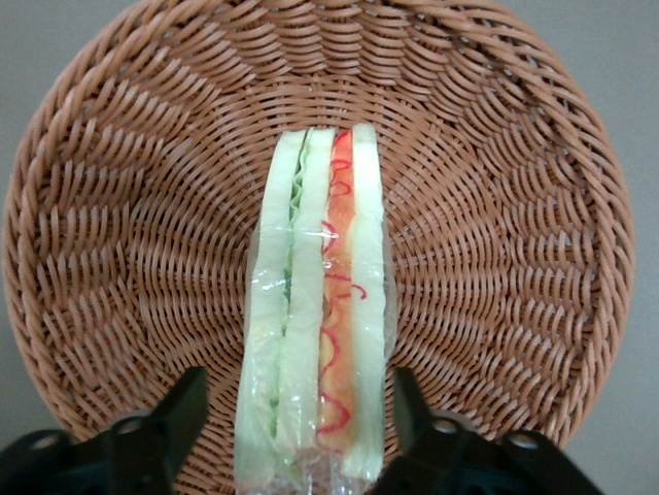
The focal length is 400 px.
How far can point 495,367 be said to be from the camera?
0.230m

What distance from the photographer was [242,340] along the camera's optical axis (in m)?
0.236

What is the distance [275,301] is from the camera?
14.4cm

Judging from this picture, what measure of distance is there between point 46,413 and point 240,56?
25.7 centimetres

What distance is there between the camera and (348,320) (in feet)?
0.461

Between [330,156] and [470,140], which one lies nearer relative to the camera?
[330,156]

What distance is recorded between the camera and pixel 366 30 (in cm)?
17.6

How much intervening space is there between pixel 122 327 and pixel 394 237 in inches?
6.47

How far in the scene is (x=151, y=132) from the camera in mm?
203

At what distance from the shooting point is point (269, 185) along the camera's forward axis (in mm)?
173

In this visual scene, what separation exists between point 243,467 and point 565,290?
16.9 cm

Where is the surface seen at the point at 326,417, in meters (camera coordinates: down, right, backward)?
(0.051, -0.002, -0.125)

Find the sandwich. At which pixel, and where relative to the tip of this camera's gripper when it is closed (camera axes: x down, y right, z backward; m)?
[317, 309], offset (-0.032, 0.007, 0.022)

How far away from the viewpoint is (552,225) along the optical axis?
19.6cm

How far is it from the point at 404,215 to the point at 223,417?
0.167 meters

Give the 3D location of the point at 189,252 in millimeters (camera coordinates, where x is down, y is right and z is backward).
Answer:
(0, -80, -225)

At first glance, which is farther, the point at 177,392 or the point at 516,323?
the point at 516,323

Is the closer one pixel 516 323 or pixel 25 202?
pixel 25 202
